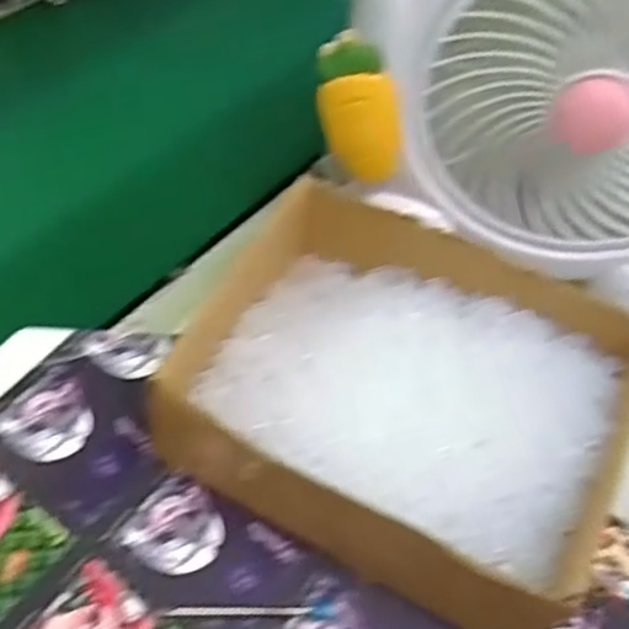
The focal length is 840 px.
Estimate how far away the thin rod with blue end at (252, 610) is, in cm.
40.3
